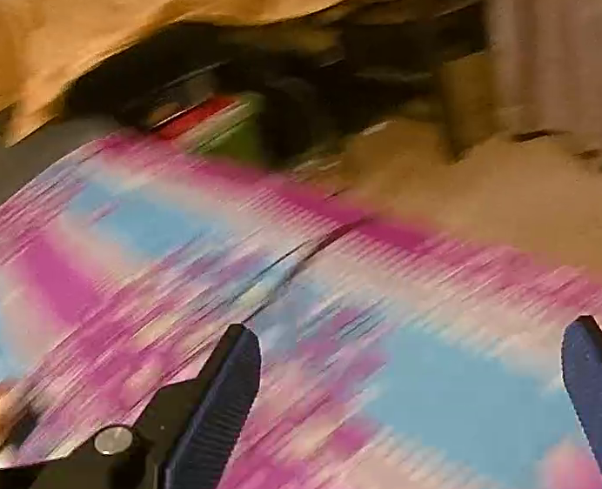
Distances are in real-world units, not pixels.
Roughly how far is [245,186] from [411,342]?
29.9 cm

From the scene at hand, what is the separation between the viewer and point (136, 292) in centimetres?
48.7

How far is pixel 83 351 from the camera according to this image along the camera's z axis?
449mm

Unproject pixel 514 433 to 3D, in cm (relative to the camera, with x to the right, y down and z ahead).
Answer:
(10.6, 10.0, 24.8)

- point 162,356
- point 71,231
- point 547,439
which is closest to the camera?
point 547,439

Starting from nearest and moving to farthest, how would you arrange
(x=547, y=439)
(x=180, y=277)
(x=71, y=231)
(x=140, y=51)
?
1. (x=547, y=439)
2. (x=180, y=277)
3. (x=71, y=231)
4. (x=140, y=51)

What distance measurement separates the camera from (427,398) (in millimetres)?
288

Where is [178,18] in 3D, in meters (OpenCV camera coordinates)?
(-0.312, -0.525, 1.177)

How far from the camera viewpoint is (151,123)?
131.3 cm

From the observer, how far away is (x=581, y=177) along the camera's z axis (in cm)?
119.0

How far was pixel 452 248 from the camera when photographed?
1.274 feet

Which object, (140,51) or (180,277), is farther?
(140,51)

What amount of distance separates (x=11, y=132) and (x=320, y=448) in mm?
1339

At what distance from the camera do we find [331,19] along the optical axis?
144.5 cm

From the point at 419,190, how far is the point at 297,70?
0.496m

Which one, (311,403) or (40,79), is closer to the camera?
(311,403)

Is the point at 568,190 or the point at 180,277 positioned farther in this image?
the point at 568,190

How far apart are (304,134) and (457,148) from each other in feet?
1.447

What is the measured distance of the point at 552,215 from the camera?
1126mm

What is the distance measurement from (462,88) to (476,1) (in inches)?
9.68

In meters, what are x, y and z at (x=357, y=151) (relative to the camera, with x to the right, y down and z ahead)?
(0.173, -0.288, 1.641)

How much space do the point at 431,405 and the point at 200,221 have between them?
32.7 cm

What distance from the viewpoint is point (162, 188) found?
2.120ft
